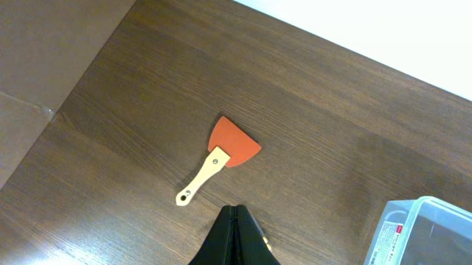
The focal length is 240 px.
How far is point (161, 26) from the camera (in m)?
0.55
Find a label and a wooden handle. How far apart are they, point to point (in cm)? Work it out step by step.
Label: at (394, 240), depth ≈ 34.9 cm
Wooden handle: at (221, 156), depth ≈ 45.2 cm
Difference across the image ≈ 28.5 cm
Depth difference = 45.2 - 34.9 = 10.3 cm
Straight-line distance = √(difference across the image² + depth difference²) = √(28.5² + 10.3²) = 30.3 cm
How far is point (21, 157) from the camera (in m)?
0.48
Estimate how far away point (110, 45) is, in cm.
54.1
